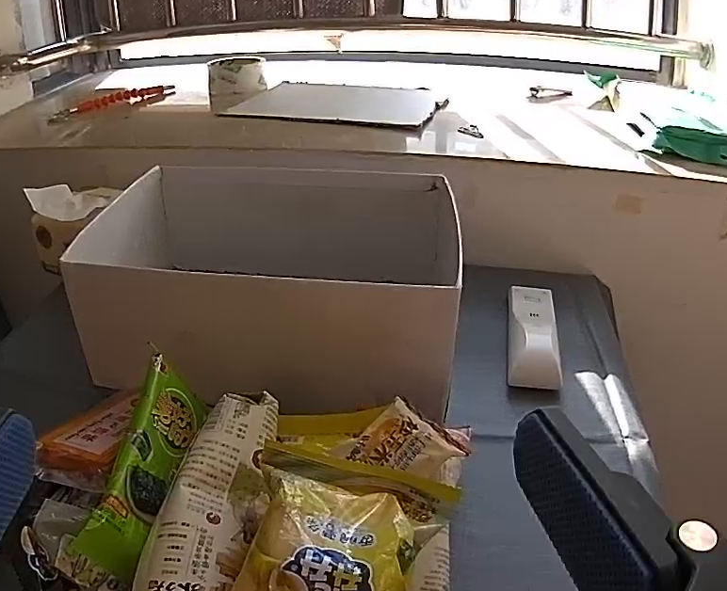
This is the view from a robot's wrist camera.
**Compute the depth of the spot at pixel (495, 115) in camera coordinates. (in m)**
about 0.723 metres

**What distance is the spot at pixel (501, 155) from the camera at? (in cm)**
about 58.2 centimetres

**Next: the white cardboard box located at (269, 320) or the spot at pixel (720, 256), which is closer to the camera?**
the white cardboard box located at (269, 320)

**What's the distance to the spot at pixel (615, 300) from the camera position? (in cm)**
about 63.1 centimetres

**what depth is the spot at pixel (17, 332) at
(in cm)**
about 49.8 centimetres

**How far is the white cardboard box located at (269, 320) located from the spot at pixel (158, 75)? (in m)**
about 0.834 metres

